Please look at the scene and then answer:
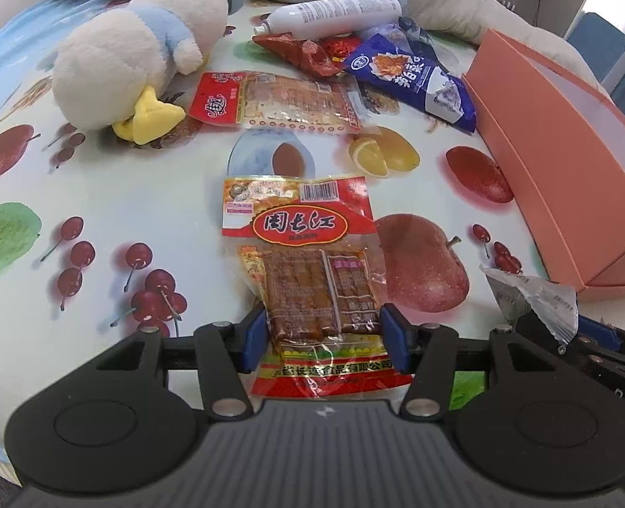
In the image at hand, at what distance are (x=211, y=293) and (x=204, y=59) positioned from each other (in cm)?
26.6

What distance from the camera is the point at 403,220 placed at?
9.64 inches

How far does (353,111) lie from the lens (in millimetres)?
306

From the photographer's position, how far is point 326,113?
29.4 cm

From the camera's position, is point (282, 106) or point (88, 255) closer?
point (88, 255)

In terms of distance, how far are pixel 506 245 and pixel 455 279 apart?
0.08 m

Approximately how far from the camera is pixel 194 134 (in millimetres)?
256

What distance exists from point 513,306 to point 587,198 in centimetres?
13.8

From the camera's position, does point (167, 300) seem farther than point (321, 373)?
Yes

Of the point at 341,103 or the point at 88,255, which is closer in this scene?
the point at 88,255

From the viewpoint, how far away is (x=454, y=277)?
0.22 m

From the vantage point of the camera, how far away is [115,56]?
17.0 cm

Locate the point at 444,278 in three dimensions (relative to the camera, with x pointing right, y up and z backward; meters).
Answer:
(0.093, -0.018, -0.221)

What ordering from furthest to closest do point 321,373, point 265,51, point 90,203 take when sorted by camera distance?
point 265,51 → point 90,203 → point 321,373

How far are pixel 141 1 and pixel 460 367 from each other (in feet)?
1.19

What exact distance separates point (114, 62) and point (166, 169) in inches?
3.73

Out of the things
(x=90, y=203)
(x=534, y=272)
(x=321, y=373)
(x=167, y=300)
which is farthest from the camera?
(x=534, y=272)

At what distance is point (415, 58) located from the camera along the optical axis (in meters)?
0.36

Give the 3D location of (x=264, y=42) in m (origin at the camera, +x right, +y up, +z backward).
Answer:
(-0.062, 0.252, -0.334)

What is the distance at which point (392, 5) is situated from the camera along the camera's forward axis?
38.3 centimetres

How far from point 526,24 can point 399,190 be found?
31.03 inches

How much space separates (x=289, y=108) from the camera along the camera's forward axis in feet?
0.93

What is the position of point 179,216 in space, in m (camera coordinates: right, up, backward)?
(-0.090, 0.024, -0.208)
